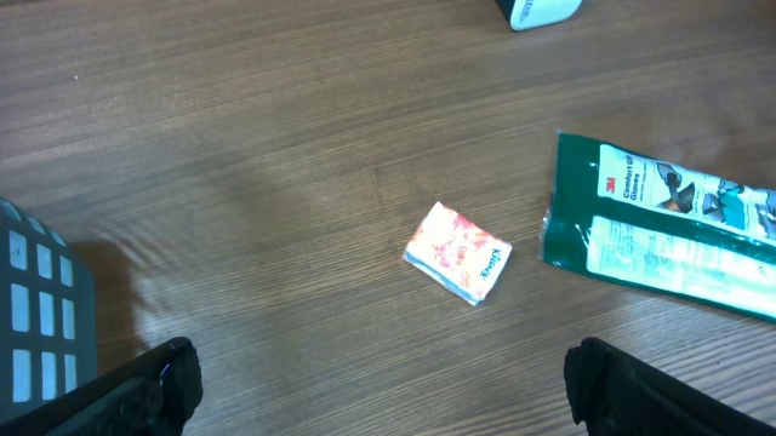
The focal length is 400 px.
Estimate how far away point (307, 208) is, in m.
0.348
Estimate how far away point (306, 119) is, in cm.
38.0
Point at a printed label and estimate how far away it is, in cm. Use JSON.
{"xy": [643, 256], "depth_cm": 34.6}
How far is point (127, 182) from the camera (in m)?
0.346
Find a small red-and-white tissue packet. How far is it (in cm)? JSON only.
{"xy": [454, 250], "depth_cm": 31.6}
